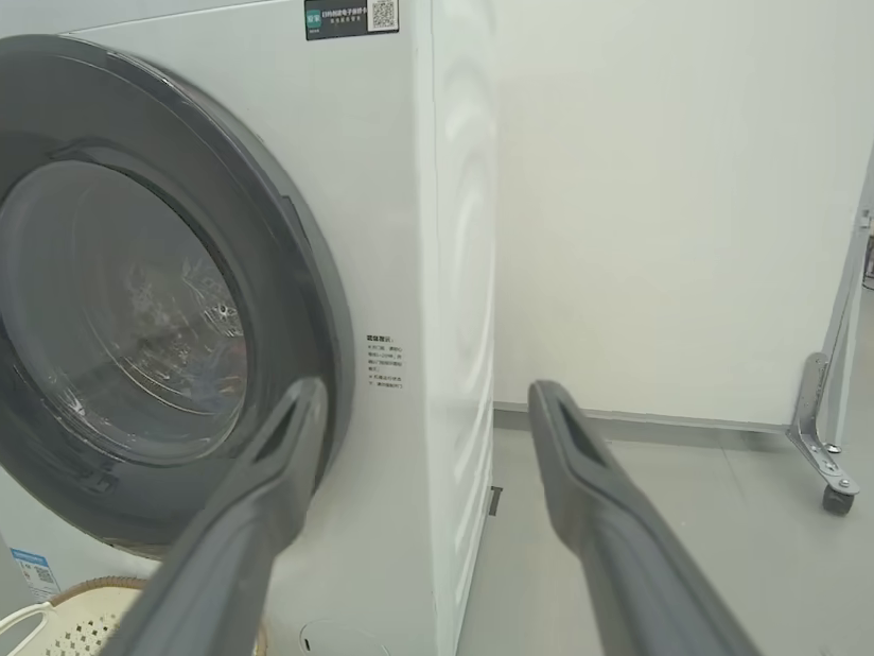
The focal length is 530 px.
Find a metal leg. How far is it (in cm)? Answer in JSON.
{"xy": [839, 493], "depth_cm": 80.9}
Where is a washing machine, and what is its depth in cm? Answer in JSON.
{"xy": [175, 148], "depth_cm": 34.6}
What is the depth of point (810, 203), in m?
0.77
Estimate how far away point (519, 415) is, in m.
1.14
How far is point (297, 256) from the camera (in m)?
0.35
